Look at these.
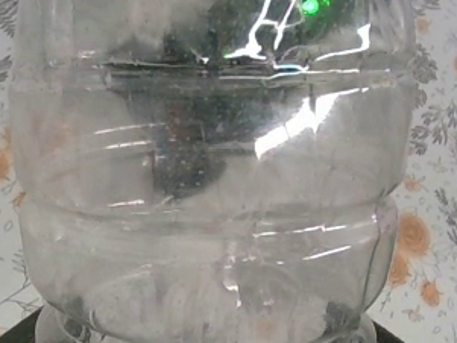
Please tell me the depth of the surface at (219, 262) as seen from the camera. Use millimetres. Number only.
77
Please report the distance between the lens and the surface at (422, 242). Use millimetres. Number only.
529
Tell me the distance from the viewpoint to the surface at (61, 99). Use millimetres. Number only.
79
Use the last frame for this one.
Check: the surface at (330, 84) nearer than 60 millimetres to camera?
No.
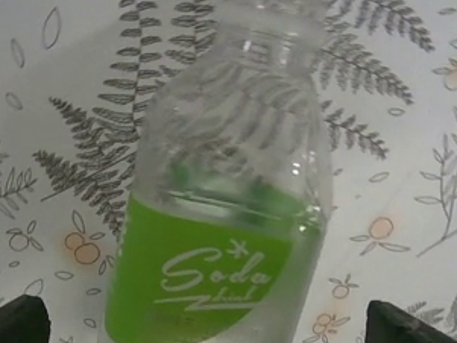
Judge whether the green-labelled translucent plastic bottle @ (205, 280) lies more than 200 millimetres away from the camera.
No.
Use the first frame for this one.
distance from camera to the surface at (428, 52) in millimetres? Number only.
663
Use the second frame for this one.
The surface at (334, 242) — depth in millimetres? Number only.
217
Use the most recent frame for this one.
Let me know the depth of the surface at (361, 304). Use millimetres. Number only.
225
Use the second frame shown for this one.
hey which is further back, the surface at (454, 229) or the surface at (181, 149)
surface at (454, 229)
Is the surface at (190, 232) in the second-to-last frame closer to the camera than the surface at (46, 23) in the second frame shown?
Yes.
